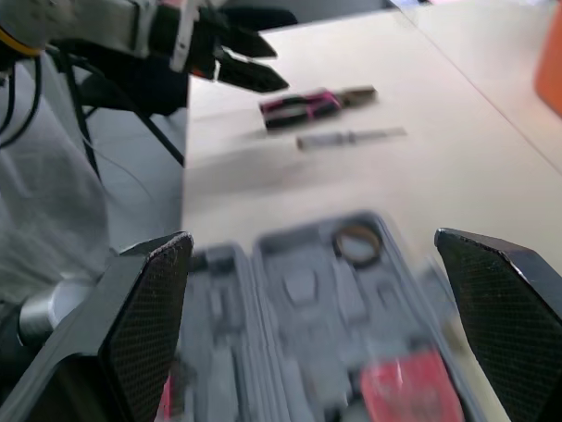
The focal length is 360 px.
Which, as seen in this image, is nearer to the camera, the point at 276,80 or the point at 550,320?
the point at 550,320

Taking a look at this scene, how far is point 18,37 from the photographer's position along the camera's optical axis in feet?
1.025

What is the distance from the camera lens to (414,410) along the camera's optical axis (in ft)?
0.733

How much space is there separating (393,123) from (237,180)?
204mm

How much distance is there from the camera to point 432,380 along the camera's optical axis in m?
0.234

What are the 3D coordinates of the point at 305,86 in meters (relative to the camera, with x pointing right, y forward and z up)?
(0.035, 0.529, 0.181)

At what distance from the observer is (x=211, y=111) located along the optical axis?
521mm

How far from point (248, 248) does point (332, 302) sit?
0.326ft

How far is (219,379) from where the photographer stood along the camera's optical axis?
0.257m

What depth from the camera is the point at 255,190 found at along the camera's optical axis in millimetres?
403

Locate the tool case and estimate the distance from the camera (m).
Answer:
(293, 362), 0.263 m

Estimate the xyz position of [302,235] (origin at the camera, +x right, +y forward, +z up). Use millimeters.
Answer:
(20, 334, -22)

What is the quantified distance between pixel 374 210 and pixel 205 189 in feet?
0.622

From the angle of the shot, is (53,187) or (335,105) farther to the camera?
(53,187)

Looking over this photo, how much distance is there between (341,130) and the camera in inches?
17.78

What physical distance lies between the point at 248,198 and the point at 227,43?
158mm

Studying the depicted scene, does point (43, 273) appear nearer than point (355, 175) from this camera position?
No

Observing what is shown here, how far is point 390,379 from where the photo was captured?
237mm
